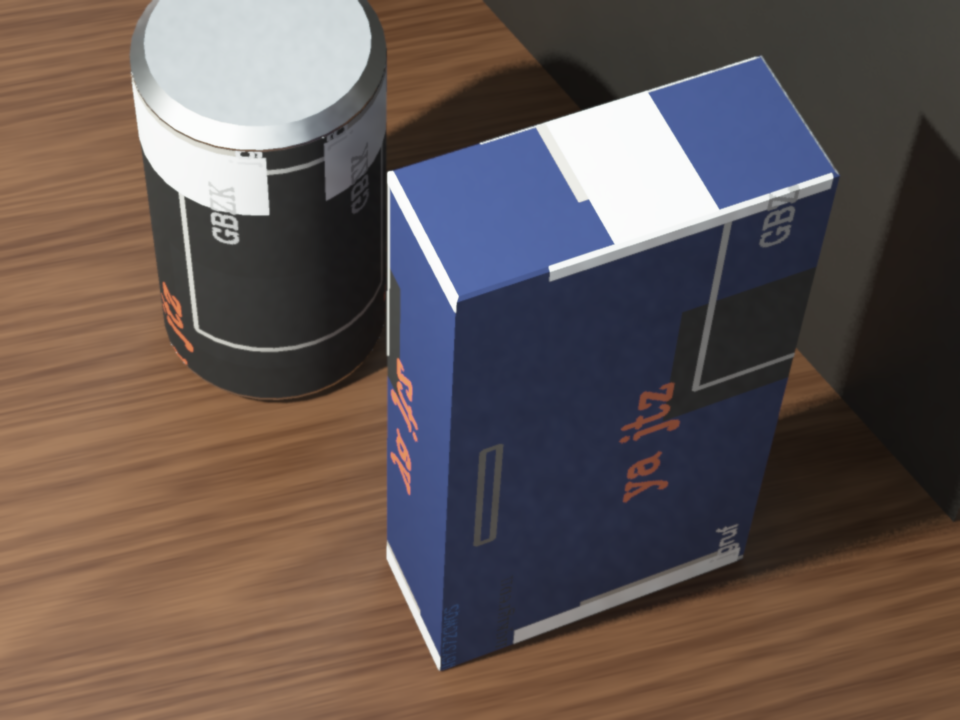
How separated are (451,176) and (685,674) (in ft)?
0.620

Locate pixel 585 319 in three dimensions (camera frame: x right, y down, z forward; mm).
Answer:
(24, -9, 526)

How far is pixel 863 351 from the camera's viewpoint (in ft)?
2.205

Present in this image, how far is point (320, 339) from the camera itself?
2.183 ft

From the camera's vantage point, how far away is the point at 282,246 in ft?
2.048

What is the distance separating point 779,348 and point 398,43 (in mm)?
240

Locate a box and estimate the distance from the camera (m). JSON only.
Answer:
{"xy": [593, 352], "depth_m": 0.539}

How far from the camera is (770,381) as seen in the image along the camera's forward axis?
1.922 feet

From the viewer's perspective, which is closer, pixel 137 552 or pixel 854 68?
pixel 854 68

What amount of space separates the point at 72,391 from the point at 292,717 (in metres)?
0.124

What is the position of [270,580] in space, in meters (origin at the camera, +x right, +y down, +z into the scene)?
(-0.058, 0.061, 0.655)

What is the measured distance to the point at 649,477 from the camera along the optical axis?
0.600 m

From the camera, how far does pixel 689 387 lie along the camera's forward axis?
1.873ft

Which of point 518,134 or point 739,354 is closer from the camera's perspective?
point 518,134

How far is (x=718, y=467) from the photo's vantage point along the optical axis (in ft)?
2.007

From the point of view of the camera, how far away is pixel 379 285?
0.676 meters

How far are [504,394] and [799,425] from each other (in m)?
0.177

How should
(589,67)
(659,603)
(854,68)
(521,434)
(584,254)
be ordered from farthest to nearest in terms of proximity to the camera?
(589,67) → (659,603) → (854,68) → (521,434) → (584,254)
